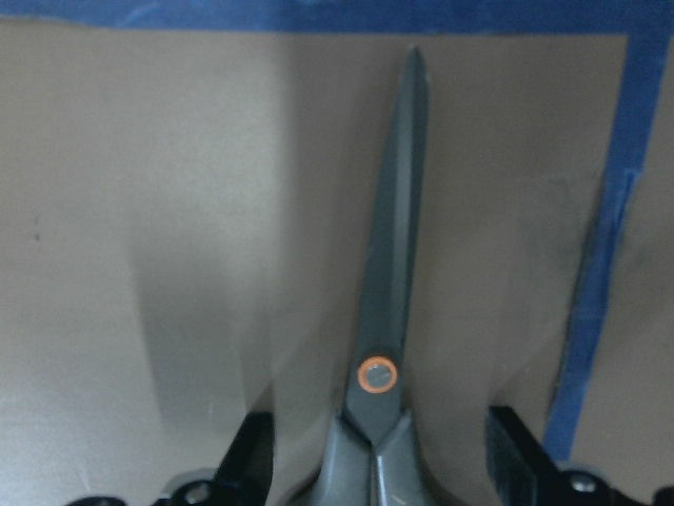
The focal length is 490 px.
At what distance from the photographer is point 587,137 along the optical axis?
0.121 m

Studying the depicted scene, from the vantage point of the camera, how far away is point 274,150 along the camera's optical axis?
119 millimetres

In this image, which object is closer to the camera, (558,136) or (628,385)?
(558,136)

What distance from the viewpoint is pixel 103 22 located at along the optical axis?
0.107 metres

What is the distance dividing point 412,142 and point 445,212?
2.1 cm

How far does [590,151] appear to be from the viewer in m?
0.122

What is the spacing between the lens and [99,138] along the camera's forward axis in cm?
11.6

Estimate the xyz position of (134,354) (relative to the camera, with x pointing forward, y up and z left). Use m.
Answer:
(0.137, -0.029, 0.058)

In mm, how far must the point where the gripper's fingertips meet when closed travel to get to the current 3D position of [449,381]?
32

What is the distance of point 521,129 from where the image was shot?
0.391 feet

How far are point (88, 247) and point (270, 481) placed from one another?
8.6 cm

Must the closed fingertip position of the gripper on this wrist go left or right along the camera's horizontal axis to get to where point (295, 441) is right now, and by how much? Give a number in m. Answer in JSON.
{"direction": "left", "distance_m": 0.026}

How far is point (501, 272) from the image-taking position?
133mm

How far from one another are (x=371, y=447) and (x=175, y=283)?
0.074 meters

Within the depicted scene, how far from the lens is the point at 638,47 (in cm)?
11.4

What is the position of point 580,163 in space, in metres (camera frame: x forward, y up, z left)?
(0.123, 0.022, -0.060)

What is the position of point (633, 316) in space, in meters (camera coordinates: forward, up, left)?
(0.140, -0.019, -0.084)

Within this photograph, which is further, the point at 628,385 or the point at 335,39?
the point at 628,385

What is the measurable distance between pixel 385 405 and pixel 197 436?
59mm

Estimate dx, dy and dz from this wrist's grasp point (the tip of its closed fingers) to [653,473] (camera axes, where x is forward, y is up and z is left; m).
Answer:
(0.001, -0.015, -0.092)

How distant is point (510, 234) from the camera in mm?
129

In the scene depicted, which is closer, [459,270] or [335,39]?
[335,39]

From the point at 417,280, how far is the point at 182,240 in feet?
0.207
